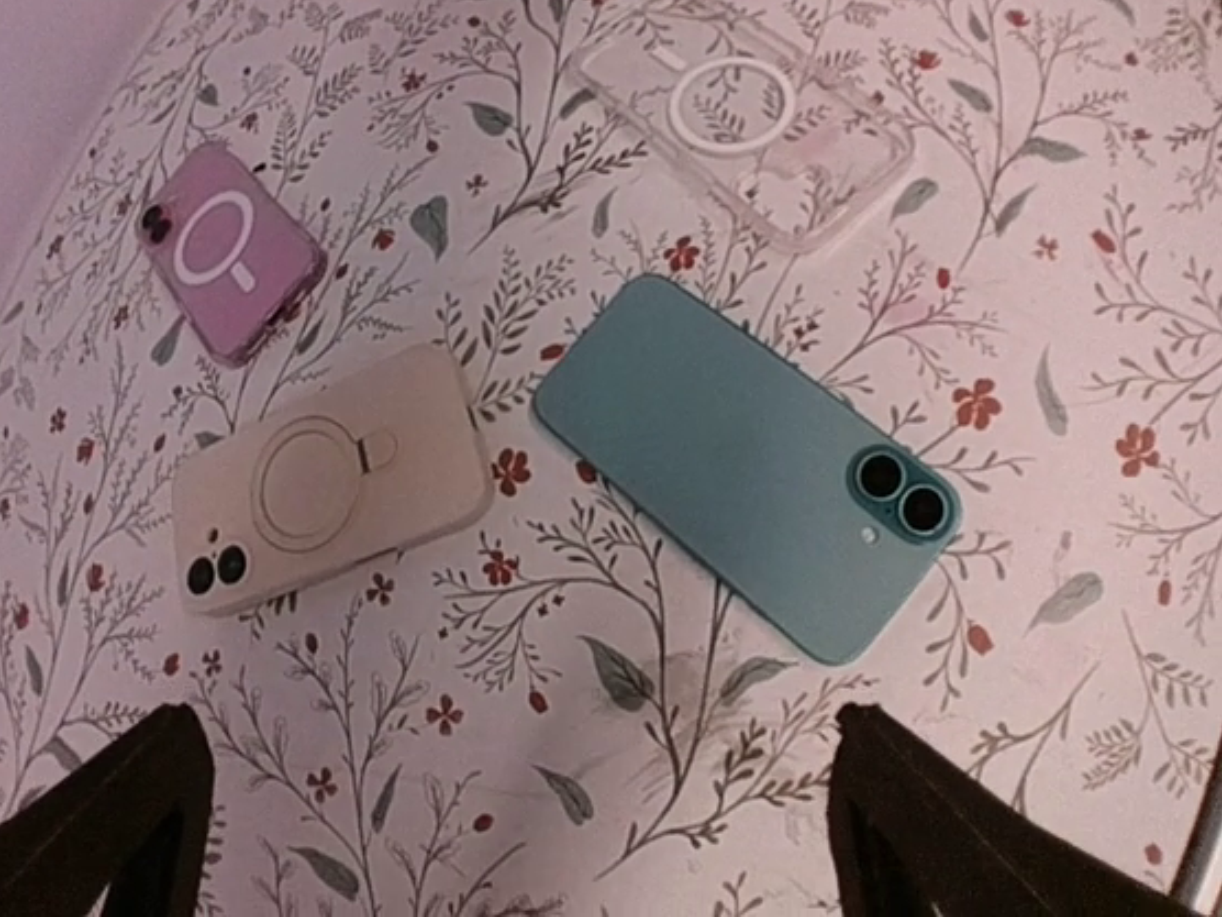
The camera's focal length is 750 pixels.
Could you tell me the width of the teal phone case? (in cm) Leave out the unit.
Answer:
7.0
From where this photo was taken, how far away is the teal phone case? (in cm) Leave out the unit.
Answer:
24.2
